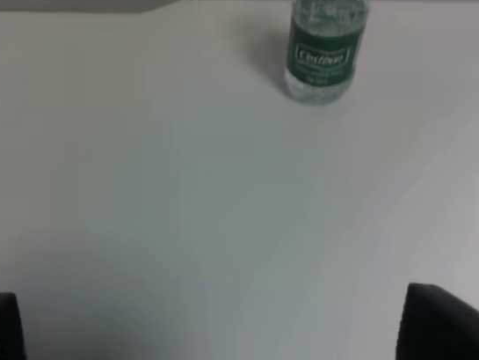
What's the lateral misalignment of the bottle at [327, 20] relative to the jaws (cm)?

Best guess: 10 cm right.

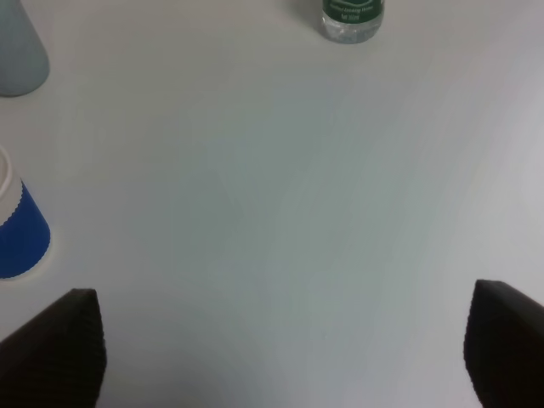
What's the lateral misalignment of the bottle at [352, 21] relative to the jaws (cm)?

Best guess: 9 cm right.

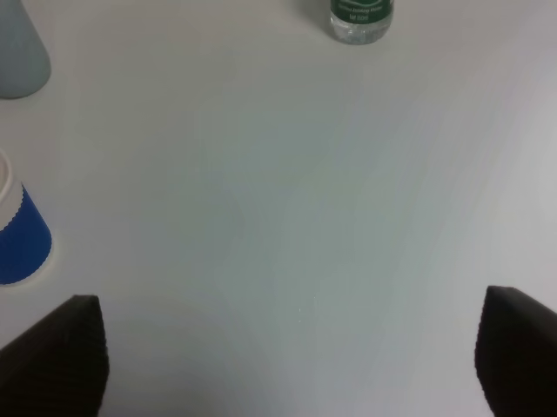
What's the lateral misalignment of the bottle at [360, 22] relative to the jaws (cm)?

Best guess: 8 cm right.

